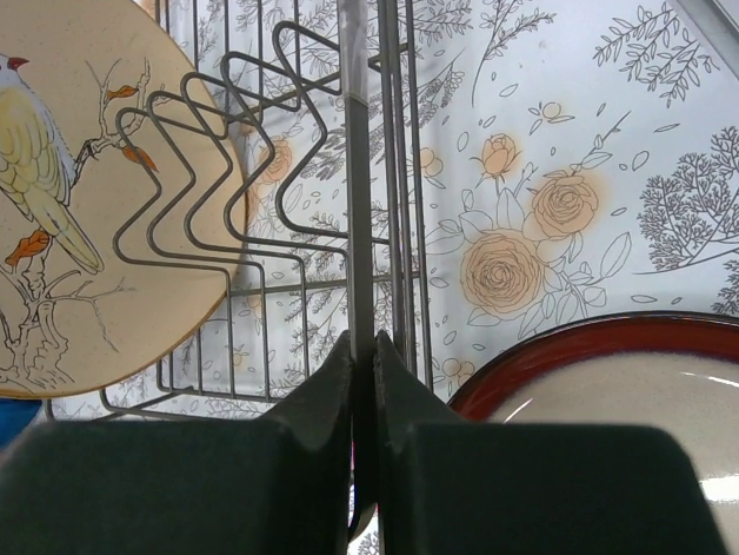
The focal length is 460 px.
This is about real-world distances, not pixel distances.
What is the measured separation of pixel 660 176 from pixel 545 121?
54 millimetres

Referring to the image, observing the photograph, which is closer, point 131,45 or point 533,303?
point 533,303

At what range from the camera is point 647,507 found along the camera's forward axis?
1.20 inches

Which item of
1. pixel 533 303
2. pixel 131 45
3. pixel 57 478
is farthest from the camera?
pixel 131 45

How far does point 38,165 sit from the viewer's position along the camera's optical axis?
0.739 feet

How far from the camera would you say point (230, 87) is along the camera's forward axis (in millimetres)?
313

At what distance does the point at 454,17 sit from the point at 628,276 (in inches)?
6.04

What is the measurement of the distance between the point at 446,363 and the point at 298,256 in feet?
0.36

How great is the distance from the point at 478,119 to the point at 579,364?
123mm

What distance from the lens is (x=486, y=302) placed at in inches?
8.63

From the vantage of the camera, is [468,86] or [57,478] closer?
[57,478]

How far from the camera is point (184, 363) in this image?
328mm

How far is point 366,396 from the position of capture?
0.386 feet

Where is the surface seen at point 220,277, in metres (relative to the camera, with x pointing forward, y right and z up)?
(0.278, -0.089, 0.000)

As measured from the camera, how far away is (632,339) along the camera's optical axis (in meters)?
0.17

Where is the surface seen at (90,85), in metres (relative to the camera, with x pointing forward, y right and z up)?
(0.250, -0.152, 0.104)

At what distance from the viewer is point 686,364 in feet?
0.55

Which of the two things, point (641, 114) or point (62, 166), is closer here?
point (641, 114)

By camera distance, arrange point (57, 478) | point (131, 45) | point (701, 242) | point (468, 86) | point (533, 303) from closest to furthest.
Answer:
1. point (57, 478)
2. point (701, 242)
3. point (533, 303)
4. point (468, 86)
5. point (131, 45)

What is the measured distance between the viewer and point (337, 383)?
99mm

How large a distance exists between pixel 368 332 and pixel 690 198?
0.14 metres

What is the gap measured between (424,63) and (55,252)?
208 millimetres

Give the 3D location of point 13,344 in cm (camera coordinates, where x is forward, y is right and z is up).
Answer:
(19.9, -15.6, -2.9)
